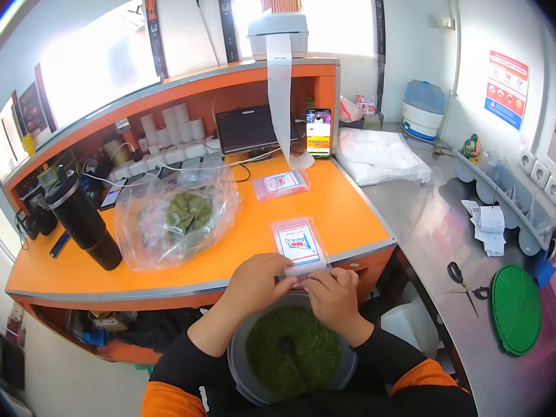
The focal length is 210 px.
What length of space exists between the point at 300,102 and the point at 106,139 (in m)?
0.81

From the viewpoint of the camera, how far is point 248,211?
19.22 inches

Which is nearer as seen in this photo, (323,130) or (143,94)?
(143,94)

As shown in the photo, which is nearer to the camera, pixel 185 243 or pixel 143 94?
pixel 185 243

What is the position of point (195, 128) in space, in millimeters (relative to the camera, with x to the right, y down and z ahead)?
(-326, -320, 763)

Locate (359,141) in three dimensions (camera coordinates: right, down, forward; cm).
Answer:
(27.9, -22.8, 66.5)

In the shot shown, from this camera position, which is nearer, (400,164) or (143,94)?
(143,94)

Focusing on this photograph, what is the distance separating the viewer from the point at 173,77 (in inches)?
25.99

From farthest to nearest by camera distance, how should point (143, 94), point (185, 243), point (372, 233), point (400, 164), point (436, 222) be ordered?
point (372, 233)
point (400, 164)
point (436, 222)
point (143, 94)
point (185, 243)

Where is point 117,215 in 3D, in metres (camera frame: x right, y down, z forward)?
(-0.320, 0.013, 0.337)

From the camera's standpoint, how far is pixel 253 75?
496mm

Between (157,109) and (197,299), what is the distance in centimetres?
71.9

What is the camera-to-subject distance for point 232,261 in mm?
404

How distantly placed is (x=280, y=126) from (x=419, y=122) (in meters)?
0.81

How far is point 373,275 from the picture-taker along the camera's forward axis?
18.51 inches

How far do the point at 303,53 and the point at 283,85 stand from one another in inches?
5.67

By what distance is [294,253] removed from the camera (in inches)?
14.79

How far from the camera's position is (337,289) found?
1.029 ft

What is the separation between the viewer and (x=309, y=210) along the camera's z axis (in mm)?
637

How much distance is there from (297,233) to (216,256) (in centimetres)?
16.5

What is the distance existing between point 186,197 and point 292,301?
35.2 centimetres

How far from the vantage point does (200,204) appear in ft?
1.44

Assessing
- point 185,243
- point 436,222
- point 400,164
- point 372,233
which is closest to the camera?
point 185,243
